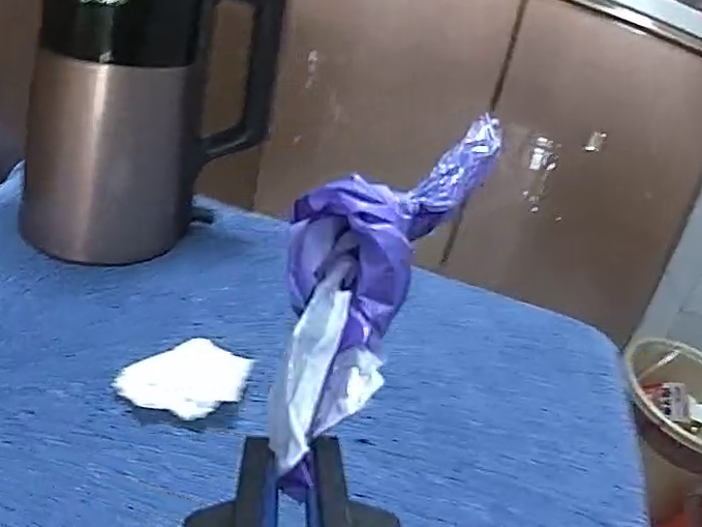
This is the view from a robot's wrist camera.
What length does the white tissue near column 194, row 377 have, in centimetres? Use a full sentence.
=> The longest measurement of the white tissue near column 194, row 377 is around 7.5 centimetres.
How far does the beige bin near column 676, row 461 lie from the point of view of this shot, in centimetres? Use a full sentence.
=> The beige bin near column 676, row 461 lies at roughly 75.6 centimetres from the camera.
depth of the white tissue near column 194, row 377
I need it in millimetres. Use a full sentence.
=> The distance between the lens and the white tissue near column 194, row 377 is 377 millimetres.
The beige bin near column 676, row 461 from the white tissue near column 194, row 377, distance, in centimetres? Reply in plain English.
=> Straight-line distance, the beige bin near column 676, row 461 to the white tissue near column 194, row 377: 73.9 centimetres.
